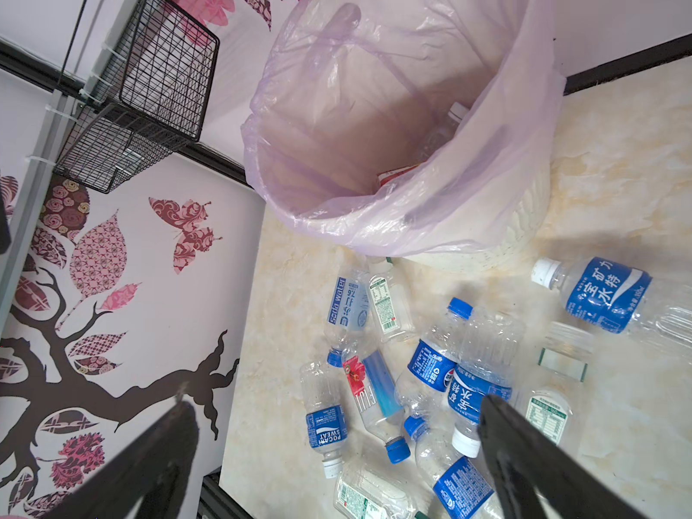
Seen from the camera, the spot at pixel [574, 81] lies at a depth of 16.2 in.
Seen from the camera, the spot at pixel [490, 290] lies at a depth of 16.3 in.
Seen from the camera, the spot at pixel [216, 126] lies at a depth of 25.3 in.
Seen from the camera, the spot at pixel [614, 303] lies at a depth of 11.3 in.
Seen from the camera, the spot at pixel [65, 29] lies at a depth of 16.7 in.
